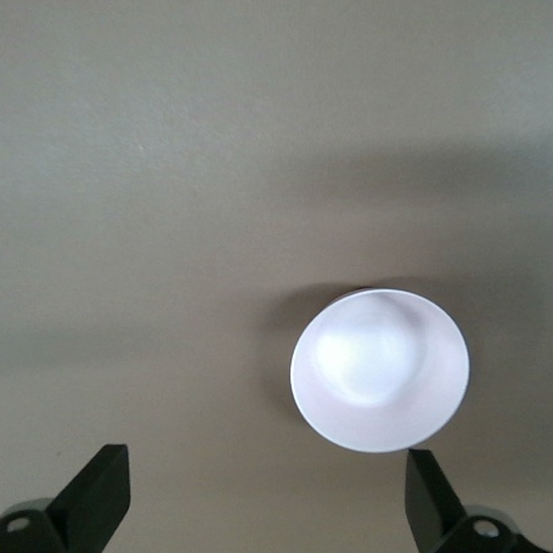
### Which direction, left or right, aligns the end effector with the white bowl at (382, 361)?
right

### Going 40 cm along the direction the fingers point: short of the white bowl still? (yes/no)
no

